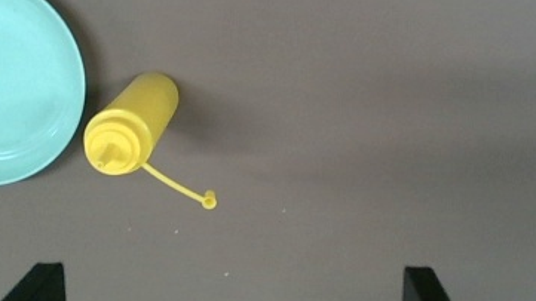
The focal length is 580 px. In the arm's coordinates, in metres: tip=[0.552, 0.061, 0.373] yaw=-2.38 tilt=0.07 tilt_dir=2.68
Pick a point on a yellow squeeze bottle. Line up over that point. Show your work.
Yellow squeeze bottle: pixel (121, 135)
Where the gripper would land: (253, 63)
Gap right in the picture ≈ -0.087 m
Gap up in the picture ≈ -0.022 m
Picture right, in the arm's axes = (cos(yaw), sin(yaw)) = (cos(-2.38), sin(-2.38)) = (-0.724, -0.690)
Picture up, in the arm's axes = (-sin(yaw), cos(yaw)) = (0.690, -0.724)
Move = gap right × picture right + gap up × picture up = -0.087 × (-0.724, -0.690) + (-0.022) × (0.690, -0.724) = (0.048, 0.076) m
Goal = tip + move = (0.552, 0.061) + (0.048, 0.076) = (0.600, 0.137) m
Length of the move = √(0.048² + 0.076²) = 0.090 m
Lined up already (within 0.02 m)? 0.090 ≥ 0.02, so no
